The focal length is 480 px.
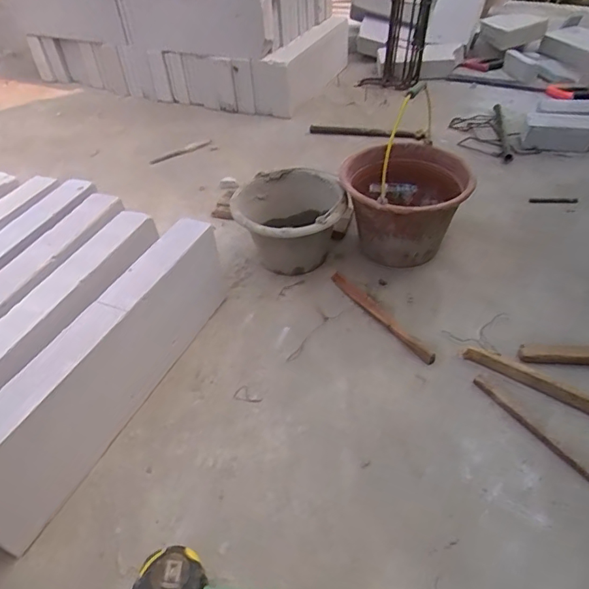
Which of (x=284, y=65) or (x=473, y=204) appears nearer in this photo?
(x=473, y=204)

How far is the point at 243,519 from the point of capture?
72.1cm

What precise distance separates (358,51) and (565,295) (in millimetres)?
1443

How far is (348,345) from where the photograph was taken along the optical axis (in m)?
0.94

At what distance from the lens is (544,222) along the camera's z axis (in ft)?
3.56

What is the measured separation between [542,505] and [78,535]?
2.236 ft

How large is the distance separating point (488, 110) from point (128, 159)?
1.13 m

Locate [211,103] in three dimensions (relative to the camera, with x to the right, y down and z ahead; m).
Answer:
(-0.311, -0.720, 1.824)

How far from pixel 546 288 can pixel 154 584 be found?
0.87 metres

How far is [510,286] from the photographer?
101.7 centimetres

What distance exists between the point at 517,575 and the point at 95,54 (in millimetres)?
2177

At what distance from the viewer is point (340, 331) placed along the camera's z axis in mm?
969

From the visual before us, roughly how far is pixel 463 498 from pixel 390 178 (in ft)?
2.27

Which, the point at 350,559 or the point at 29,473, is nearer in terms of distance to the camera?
the point at 350,559

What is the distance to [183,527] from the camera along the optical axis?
0.72m

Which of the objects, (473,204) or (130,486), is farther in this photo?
(473,204)

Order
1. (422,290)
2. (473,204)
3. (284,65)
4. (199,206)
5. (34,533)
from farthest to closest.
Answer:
(284,65) > (199,206) > (473,204) > (422,290) > (34,533)

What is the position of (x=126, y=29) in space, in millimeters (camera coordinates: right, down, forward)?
(-632, -998, 1819)

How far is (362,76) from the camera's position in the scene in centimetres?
187.5

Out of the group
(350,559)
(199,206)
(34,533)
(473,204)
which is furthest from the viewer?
(199,206)

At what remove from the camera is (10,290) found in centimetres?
85.8

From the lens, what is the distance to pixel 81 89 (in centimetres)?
205.4

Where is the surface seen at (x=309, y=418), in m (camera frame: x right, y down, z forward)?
(0.026, 0.212, 0.824)
